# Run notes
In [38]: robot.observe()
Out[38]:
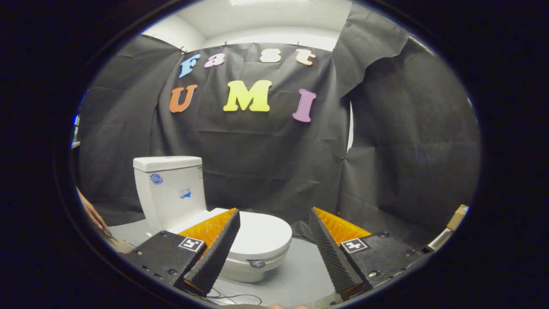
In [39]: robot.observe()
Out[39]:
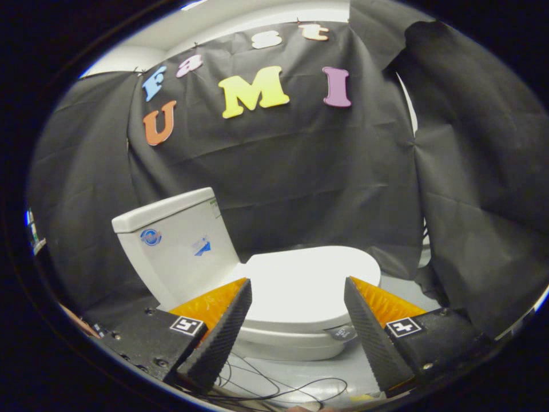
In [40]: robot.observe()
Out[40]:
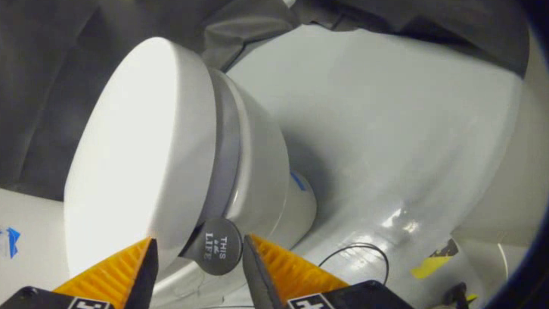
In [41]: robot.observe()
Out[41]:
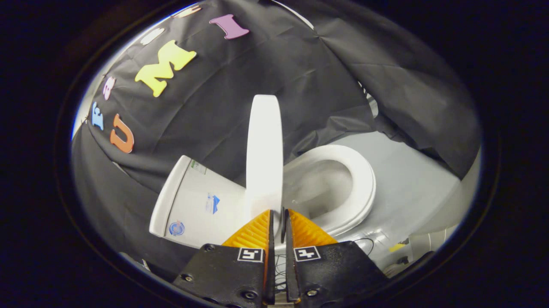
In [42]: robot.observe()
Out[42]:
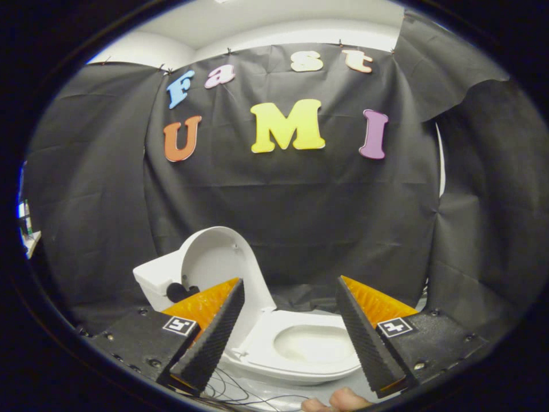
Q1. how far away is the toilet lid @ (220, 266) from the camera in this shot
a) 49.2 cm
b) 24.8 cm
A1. a)

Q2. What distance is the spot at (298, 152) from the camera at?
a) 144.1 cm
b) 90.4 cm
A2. b)

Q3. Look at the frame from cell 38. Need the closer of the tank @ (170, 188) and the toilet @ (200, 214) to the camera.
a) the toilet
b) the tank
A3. b)

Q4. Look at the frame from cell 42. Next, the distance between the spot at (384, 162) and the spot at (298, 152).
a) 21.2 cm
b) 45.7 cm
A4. b)

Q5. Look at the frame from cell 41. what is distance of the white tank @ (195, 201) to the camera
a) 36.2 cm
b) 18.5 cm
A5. a)

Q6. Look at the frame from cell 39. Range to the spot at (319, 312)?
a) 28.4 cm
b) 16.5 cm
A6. a)

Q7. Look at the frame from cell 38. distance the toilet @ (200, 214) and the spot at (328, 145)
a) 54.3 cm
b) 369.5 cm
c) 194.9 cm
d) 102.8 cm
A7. d)

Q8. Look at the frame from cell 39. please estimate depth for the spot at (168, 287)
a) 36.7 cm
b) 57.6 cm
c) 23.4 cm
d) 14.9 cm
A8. a)

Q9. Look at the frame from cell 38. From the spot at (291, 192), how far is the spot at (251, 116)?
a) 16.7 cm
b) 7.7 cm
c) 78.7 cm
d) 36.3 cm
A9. c)

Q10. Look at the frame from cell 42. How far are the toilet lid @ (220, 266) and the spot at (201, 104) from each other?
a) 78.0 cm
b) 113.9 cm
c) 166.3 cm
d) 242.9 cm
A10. b)

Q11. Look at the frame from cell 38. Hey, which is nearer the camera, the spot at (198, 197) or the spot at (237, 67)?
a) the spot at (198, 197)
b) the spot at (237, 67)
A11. a)

